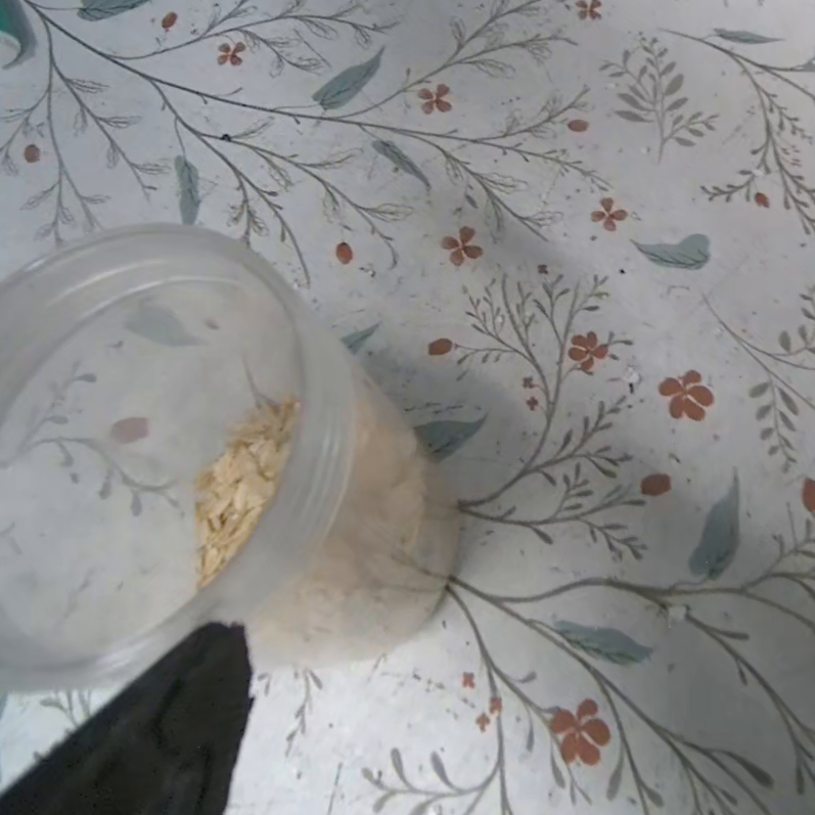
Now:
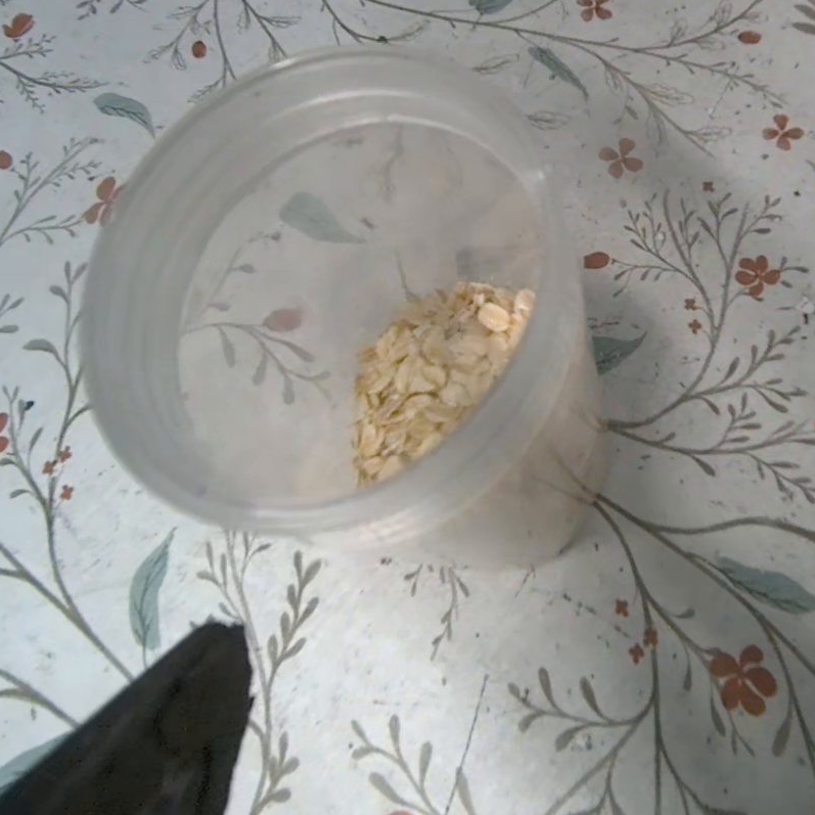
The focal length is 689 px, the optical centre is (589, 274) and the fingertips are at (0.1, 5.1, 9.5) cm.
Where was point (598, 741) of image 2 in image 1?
[449, 811]
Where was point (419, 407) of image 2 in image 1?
[253, 520]
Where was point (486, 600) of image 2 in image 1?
[339, 690]
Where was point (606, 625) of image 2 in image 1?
[454, 698]
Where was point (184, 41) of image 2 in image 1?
[15, 145]
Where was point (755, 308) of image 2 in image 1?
[586, 381]
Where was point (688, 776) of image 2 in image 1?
out of view
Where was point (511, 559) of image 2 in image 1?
[362, 648]
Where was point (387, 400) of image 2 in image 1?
[227, 521]
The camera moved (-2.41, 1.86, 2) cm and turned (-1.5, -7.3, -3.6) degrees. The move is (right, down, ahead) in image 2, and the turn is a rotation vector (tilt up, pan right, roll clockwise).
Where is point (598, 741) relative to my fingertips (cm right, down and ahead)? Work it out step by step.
Match in image 1: (449, 811)
Lens distortion: small
Corrected for the turn = (449, 811) rotated by (1.5, 7.3, 3.6) degrees = (509, 766)
Parallax in x = 509 − 598 = -89 px
Pixels from centre = 509 − 589 = -80 px
Depth = (focal length × move right − pixels from centre × move ahead) / parallax = (689 × (-2.41) − (-80) × 2) / (-89) = (-1660.49 − (-160)) / (-89) = -1500.49 / (-89) = 16.9 cm
Right of the camera ≈ 0.2 cm
Down from the camera ≈ 10.7 cm
Offset = (right, down, depth) − fingertips = (0.2, 10.7, 16.9) − (0.1, 5.1, 9.5) = (0.1, 5.6, 7.4) cm
Between the fingers? no
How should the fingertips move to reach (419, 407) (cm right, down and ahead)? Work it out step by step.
Match in image 1: (253, 520)
Lens distortion: small
Corrected for the turn = (253, 520) rotated by (1.5, 7.3, 3.6) degrees = (345, 470)
Parallax in x = 345 − 419 = -74 px
Pixels from centre = 345 − 589 = -244 px
Depth = (focal length × move right − pixels from centre × move ahead) / parallax = (689 × (-2.41) − (-244) × 2) / (-74) = (-1660.49 − (-488)) / (-74) = -1172.49 / (-74) = 15.8 cm
Right of the camera = (x − centre x) × depth / focal length = (419 − 589) × 15.8 / 689 = -3.9 cm
Down from the camera = (y − centre y) × depth / focal length = (407 − 274) × 15.8 / 689 = 3.0 cm
Offset = (right, down, depth) − fingertips = (-3.9, 3.0, 15.8) − (0.1, 5.1, 9.5) = (-4.0, -2.1, 6.3) cm
Between the fingers? no
